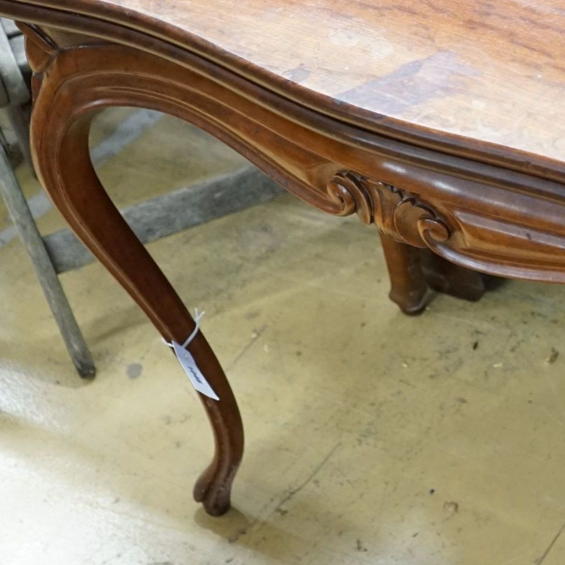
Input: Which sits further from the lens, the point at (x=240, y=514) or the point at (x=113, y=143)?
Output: The point at (x=113, y=143)
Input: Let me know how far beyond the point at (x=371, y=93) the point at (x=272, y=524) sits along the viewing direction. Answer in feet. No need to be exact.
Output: 2 ft
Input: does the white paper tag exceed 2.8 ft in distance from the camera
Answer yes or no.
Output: Yes
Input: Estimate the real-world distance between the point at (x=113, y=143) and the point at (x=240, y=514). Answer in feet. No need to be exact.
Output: 2 ft
